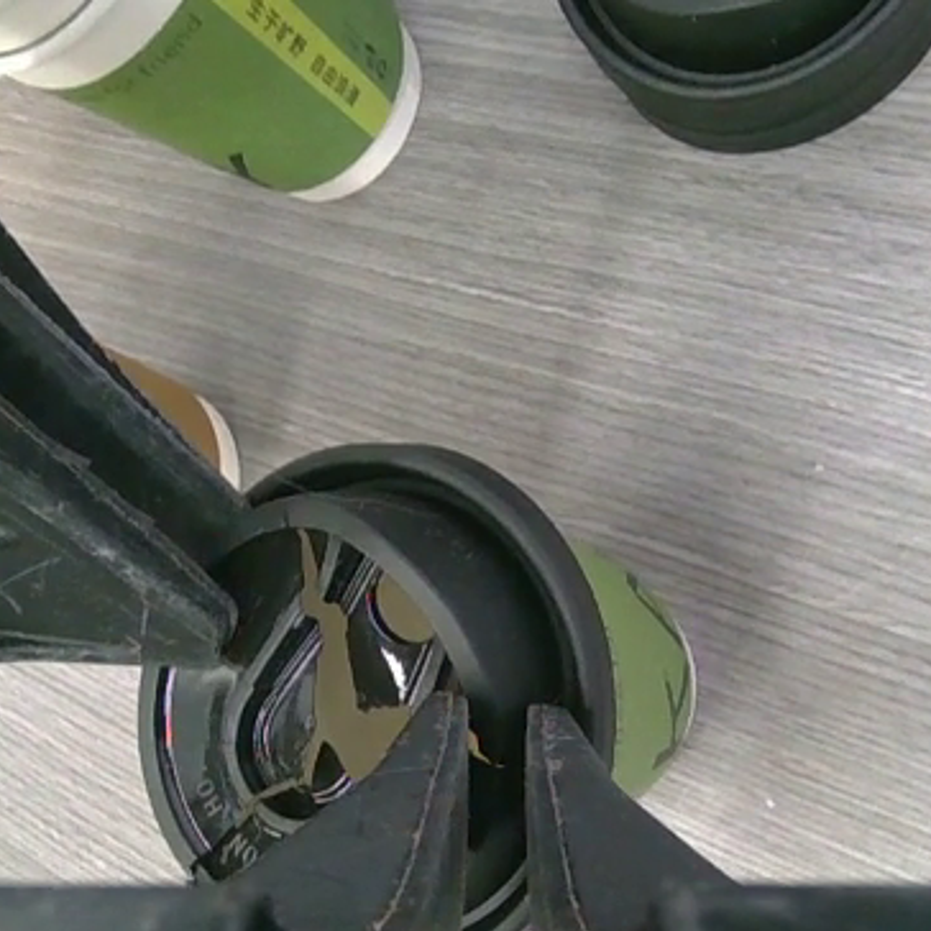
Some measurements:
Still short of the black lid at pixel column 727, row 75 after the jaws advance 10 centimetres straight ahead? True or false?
True.

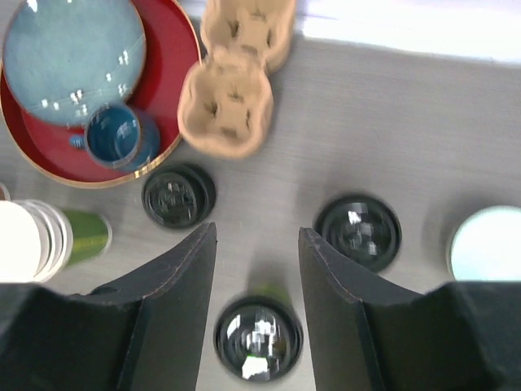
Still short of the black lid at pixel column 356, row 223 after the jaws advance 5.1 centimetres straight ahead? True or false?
True.

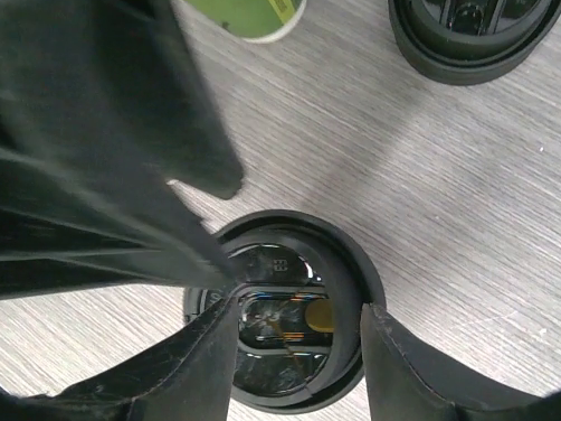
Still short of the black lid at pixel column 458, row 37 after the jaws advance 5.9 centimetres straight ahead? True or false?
True.

